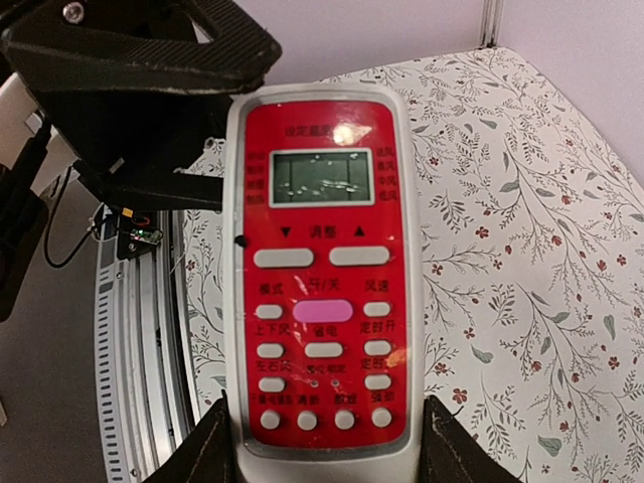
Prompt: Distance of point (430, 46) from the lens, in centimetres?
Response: About 64.4 cm.

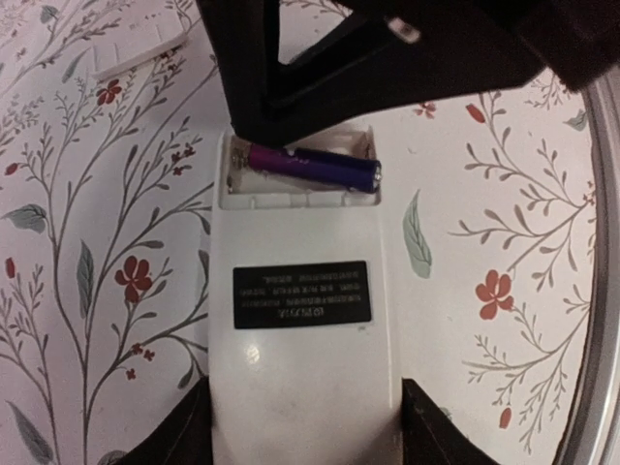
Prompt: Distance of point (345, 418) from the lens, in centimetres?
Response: About 7.6 cm.

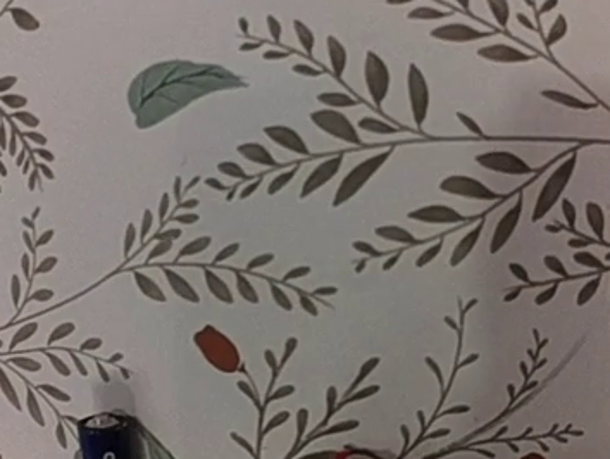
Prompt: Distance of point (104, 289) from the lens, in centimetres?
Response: About 11.0 cm.

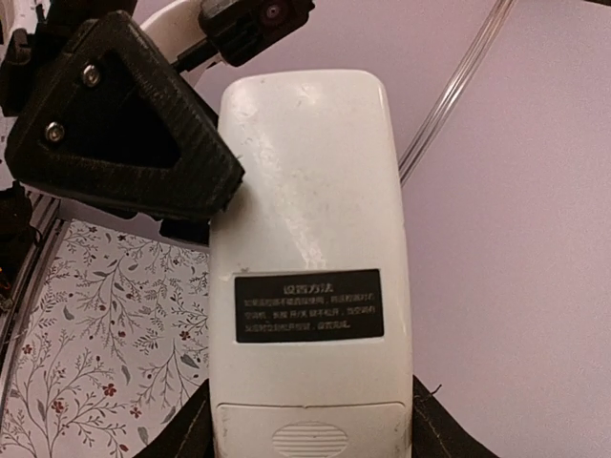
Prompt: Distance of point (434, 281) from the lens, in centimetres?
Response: About 65.4 cm.

